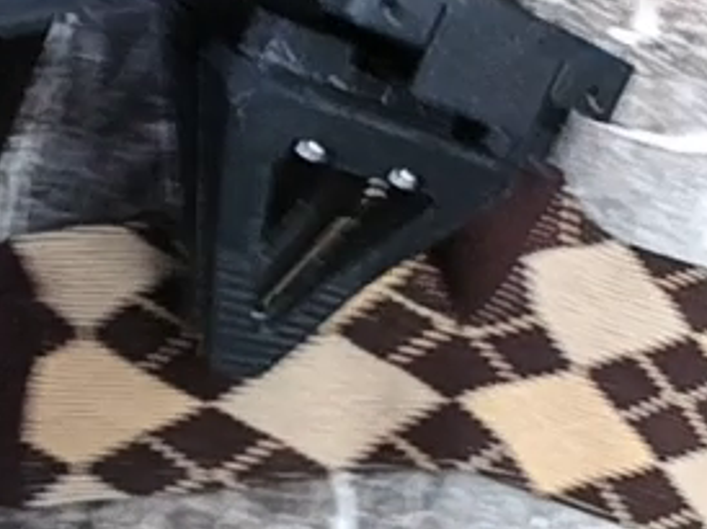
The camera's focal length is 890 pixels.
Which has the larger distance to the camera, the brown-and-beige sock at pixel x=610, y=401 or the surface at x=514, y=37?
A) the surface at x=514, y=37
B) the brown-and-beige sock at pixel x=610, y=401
B) the brown-and-beige sock at pixel x=610, y=401
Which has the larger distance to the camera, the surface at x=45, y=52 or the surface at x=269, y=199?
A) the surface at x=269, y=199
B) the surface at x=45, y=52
B) the surface at x=45, y=52
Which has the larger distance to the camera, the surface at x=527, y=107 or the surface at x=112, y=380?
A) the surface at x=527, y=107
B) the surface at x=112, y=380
B) the surface at x=112, y=380
